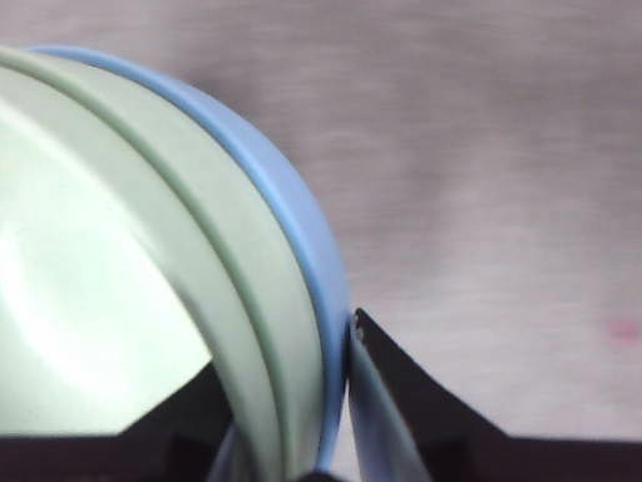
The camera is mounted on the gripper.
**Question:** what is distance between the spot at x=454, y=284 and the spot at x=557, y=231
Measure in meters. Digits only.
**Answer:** 0.039

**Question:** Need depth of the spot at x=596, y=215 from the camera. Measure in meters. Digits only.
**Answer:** 0.190

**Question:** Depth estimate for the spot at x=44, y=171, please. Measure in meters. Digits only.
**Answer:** 0.134

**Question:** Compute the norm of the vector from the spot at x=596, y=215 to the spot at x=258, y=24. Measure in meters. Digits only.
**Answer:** 0.147

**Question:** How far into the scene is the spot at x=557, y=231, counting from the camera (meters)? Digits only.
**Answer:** 0.194

